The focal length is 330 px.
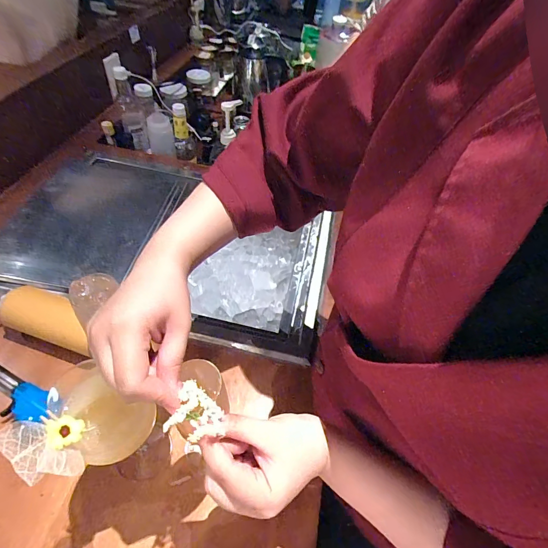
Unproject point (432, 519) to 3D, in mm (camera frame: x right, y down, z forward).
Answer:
(126, 196, 263)

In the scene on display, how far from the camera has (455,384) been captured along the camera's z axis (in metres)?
0.18

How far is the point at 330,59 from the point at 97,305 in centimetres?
202.1

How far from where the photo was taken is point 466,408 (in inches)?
7.29

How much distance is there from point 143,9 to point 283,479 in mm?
1627

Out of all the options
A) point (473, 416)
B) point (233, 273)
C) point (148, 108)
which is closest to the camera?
point (473, 416)

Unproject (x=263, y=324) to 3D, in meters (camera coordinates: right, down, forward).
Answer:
(-0.021, 0.101, 0.660)

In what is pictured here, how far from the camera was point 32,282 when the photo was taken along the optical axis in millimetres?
584

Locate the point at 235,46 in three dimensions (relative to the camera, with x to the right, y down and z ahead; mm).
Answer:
(-180, -1059, 1551)

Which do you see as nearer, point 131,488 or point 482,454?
point 482,454

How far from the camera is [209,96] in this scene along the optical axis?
4.569 ft

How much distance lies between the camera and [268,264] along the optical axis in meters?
0.80

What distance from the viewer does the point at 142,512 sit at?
0.40 m

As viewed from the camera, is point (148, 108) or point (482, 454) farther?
point (148, 108)

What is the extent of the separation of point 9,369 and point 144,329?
405 mm

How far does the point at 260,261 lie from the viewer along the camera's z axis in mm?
790

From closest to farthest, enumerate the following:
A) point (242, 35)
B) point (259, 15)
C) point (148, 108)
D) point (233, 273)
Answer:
point (233, 273) < point (148, 108) < point (242, 35) < point (259, 15)

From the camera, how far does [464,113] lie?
0.680 feet

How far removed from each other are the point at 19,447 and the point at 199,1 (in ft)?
5.76

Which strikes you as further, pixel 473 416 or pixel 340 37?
pixel 340 37

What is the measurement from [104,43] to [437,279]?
1367mm

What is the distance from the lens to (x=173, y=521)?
1.320ft

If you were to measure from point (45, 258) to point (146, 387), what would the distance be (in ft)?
1.70
